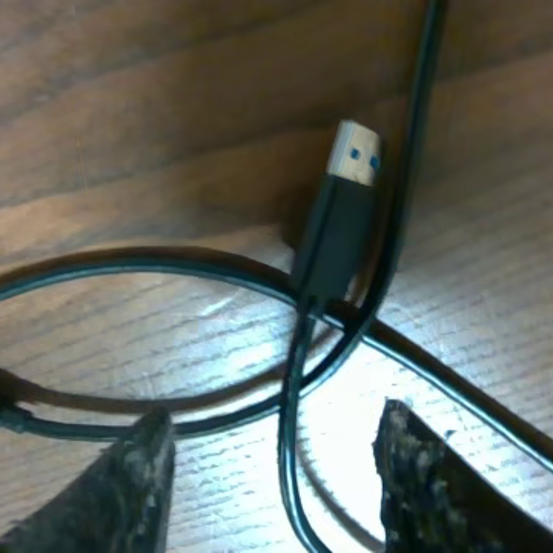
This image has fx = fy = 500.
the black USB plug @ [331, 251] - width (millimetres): 15
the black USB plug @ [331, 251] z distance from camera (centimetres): 12
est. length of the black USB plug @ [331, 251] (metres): 0.04
